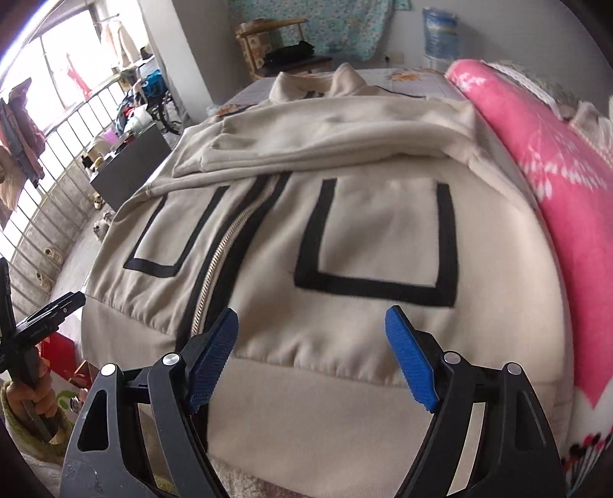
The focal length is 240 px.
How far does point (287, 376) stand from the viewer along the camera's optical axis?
12.8 cm

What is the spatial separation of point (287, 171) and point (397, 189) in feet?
0.391

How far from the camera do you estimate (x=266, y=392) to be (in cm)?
12.5

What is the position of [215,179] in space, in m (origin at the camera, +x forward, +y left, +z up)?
(0.263, 0.121, 0.090)

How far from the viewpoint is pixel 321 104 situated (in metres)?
0.301

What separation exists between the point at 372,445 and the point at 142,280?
24.5 cm

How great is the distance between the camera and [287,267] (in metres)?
0.169

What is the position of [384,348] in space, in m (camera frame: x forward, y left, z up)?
(0.126, -0.042, -0.056)

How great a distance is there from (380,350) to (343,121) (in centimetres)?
26.2

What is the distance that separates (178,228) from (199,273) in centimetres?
9.3

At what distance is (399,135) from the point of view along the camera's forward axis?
201 millimetres

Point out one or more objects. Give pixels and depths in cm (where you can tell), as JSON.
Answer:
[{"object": "pink blanket", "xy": [556, 199]}, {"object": "zip", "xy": [208, 282], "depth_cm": 16.6}]

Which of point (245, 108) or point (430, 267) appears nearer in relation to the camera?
point (430, 267)

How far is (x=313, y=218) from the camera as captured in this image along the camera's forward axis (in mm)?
192

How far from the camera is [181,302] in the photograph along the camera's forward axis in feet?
0.555

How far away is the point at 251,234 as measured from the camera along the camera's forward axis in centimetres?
18.8

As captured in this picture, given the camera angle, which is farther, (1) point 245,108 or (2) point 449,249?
(1) point 245,108
